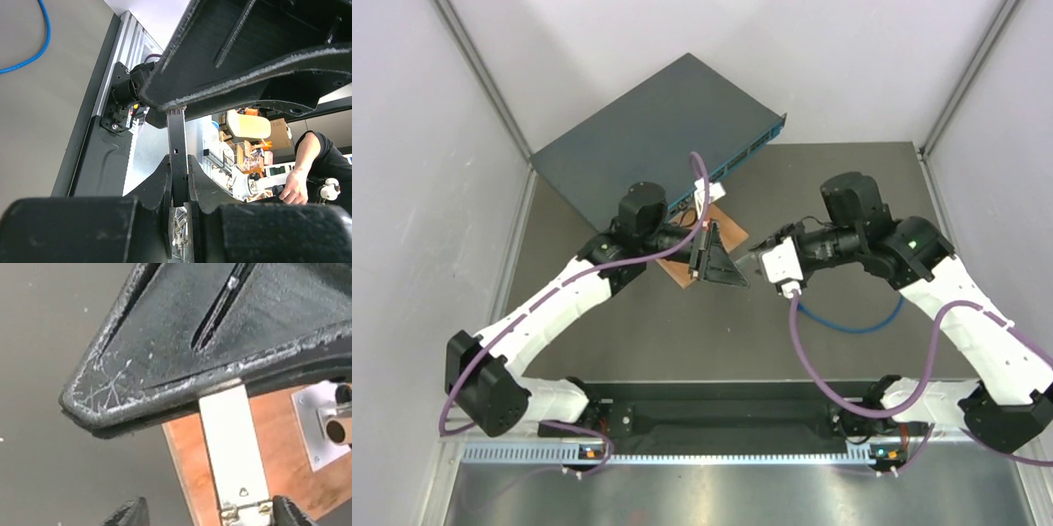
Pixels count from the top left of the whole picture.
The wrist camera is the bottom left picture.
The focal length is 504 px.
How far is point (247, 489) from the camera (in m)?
0.133
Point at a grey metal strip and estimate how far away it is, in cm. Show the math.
Location: (236, 454)
Edges: (211, 466), (260, 457)
Size in pixels = √((260 − 211)² + (466 − 457)²) = 50 px
Real size ≈ 1.3 cm
Distance from the camera = focal length × real size / size in pixels = 504 × 1.3 / 50 = 13.1 cm
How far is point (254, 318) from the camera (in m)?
0.132
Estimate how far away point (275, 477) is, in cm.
57.2
